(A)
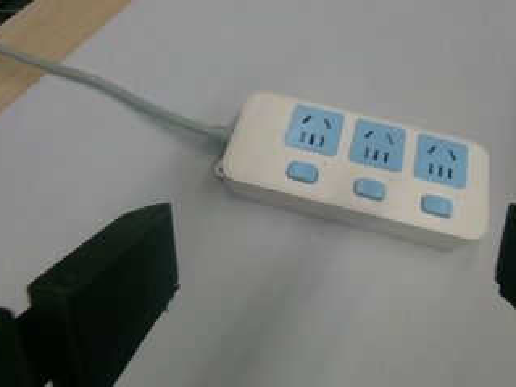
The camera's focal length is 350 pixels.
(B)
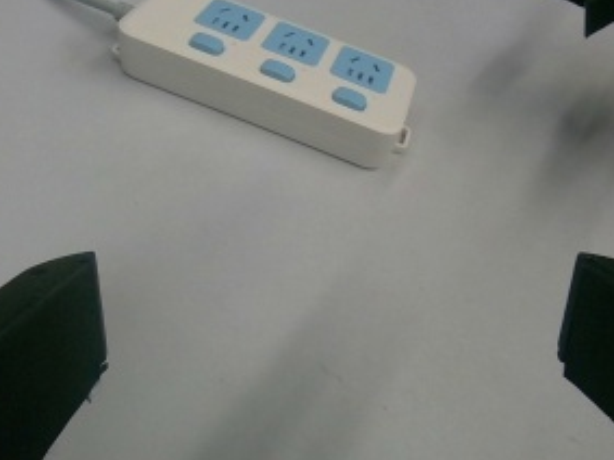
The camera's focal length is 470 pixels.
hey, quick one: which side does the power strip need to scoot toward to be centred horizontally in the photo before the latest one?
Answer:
Left.
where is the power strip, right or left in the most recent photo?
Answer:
Left.
